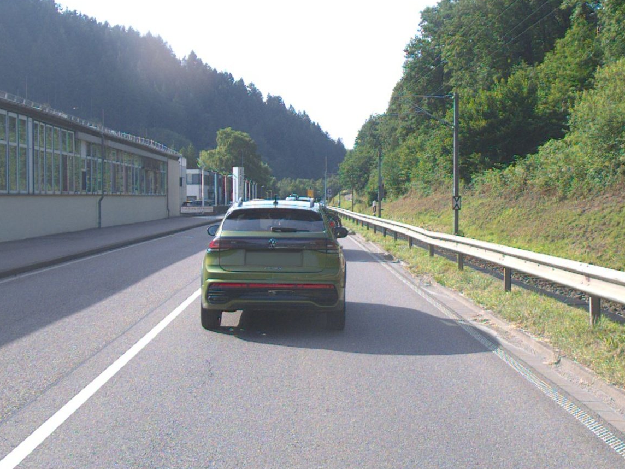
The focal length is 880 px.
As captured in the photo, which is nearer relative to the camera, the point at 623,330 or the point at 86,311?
the point at 623,330

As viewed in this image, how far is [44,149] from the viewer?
30.8 meters

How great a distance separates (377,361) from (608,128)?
3473 centimetres

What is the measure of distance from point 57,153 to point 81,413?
89.6 ft

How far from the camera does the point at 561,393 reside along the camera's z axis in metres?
7.12

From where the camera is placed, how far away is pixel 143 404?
6.64 metres

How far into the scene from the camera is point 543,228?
1623 inches

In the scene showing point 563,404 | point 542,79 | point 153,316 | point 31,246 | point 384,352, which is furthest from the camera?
point 542,79

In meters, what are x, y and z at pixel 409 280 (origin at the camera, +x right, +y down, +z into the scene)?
(1.92, 0.87, 17.50)

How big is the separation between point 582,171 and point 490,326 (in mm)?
36437

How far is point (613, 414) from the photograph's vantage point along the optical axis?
656cm

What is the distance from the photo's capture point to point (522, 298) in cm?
1247

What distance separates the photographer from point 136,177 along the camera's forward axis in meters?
48.8

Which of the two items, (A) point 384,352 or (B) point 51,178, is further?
(B) point 51,178

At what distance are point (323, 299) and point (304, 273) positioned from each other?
0.34m

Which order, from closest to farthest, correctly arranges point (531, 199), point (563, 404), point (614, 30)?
point (563, 404), point (531, 199), point (614, 30)

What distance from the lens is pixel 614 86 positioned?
1661 inches

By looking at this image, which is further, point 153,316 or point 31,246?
point 31,246

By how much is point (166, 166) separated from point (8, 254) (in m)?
37.6

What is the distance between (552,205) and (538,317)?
38322 millimetres

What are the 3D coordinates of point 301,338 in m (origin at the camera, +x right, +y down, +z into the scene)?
(-0.12, 1.12, 10.03)

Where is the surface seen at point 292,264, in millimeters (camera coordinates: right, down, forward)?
(-216, 305, 9589)

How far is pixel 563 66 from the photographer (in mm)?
74743
